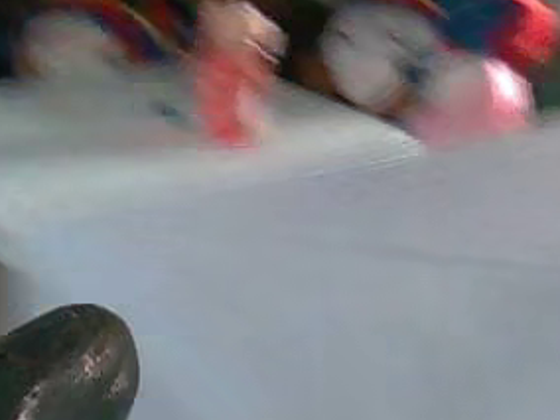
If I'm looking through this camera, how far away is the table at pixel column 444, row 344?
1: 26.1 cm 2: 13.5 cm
1: 26.1 cm
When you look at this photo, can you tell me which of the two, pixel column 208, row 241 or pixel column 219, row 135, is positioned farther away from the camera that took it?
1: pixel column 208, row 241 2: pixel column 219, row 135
2: pixel column 219, row 135
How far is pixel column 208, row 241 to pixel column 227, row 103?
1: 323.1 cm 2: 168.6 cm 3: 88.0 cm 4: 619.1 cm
3: 88.0 cm
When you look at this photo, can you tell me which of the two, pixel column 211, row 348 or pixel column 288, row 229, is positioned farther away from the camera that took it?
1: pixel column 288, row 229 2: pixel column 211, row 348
1: pixel column 288, row 229
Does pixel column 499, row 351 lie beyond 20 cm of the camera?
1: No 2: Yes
2: Yes
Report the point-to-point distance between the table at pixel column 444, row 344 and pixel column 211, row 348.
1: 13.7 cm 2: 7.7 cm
2: 7.7 cm
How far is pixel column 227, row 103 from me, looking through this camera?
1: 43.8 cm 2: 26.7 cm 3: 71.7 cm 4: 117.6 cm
4: 117.6 cm
